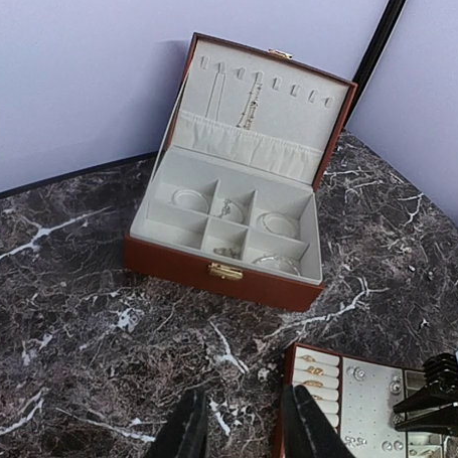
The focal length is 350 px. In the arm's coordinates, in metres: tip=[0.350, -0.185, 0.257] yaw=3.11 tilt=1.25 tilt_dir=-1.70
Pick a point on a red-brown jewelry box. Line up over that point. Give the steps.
Red-brown jewelry box: pixel (224, 223)
Going straight down, the gripper lands: below the picture
Error right in the picture ≈ 0.035 m
Error up in the picture ≈ 0.289 m
Picture right, in the arm's axes = (cos(yaw), sin(yaw)) = (cos(3.11), sin(3.11)) = (-1.000, 0.032)
Picture up, in the arm's axes = (-sin(yaw), cos(yaw)) = (-0.032, -1.000)
Move = error right · picture right + error up · picture up = 0.035 · (-1.000, 0.032) + 0.289 · (-0.032, -1.000) = (-0.044, -0.288) m
Target = tip + move = (0.350, -0.185) + (-0.044, -0.288) = (0.306, -0.473) m
Distance to move = √((-0.044)² + (-0.288)²) = 0.291 m
Lined up already (within 0.02 m)? 0.291 ≥ 0.02, so no
